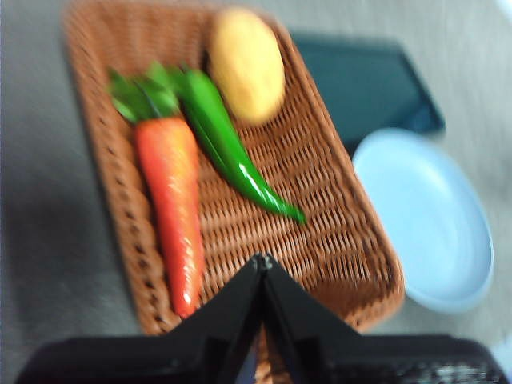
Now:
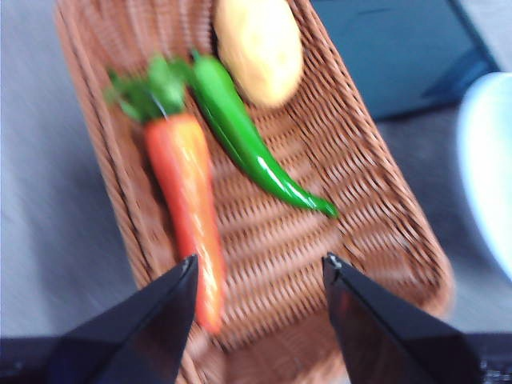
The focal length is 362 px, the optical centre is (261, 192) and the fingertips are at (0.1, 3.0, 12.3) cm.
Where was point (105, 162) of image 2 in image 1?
[103, 150]
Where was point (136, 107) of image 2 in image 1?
[132, 108]
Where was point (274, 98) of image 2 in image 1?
[257, 114]
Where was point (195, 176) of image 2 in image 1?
[183, 173]
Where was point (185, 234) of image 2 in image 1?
[169, 226]
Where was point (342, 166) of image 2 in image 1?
[312, 178]
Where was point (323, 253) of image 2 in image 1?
[291, 254]
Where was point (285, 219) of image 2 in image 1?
[258, 222]
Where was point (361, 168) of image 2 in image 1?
[329, 180]
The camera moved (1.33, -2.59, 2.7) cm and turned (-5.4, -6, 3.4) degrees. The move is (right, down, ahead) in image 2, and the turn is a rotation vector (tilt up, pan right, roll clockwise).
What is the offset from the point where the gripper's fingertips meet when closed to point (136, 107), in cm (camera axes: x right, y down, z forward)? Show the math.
Same point in image 1: (132, 108)
Lens distortion: small
With the camera's turn undone = (132, 108) rotated by (5.4, 6, -3.4) degrees = (165, 81)
Parallax in x = 165 − 136 = 29 px
Pixels from centre = 165 − 261 = -96 px
Depth = (focal length × move right − pixels from centre × move ahead) / parallax = (362 × 1.33 − (-96) × 2.7) / 29 = (481.46 − (-259.2)) / 29 = 740.66 / 29 = 25.5 cm
Right of the camera = (x − centre x) × depth / focal length = (136 − 261) × 25.5 / 362 = -8.8 cm
Down from the camera = (y − centre y) × depth / focal length = (107 − 192) × 25.5 / 362 = -6.0 cm
From the fingertips = (right, down, depth) − fingertips = (-8.8, -6.0, 25.5) − (0.1, 3.0, 12.3) = (-8.9, -9.0, 13.2) cm
Between the fingers? no
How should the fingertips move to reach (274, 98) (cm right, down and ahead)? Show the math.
Same point in image 1: (257, 114)
Lens distortion: small
With the camera's turn undone = (257, 114) rotated by (5.4, 6, -3.4) degrees = (290, 76)
Parallax in y = 76 − 98 = -22 px
Pixels from centre = 76 − 192 = -116 px
Depth = (focal length × move down − pixels from centre × move ahead) / parallax = (362 × (-2.59) − (-116) × 2.7) / (-22) = (-937.58 − (-313.2)) / (-22) = -624.38 / (-22) = 28.4 cm
Right of the camera = (x − centre x) × depth / focal length = (274 − 261) × 28.4 / 362 = 1.0 cm
Down from the camera = (y − centre y) × depth / focal length = (98 − 192) × 28.4 / 362 = -7.4 cm
From the fingertips = (right, down, depth) − fingertips = (1.0, -7.4, 28.4) − (0.1, 3.0, 12.3) = (0.9, -10.4, 16.1) cm
Between the fingers? no
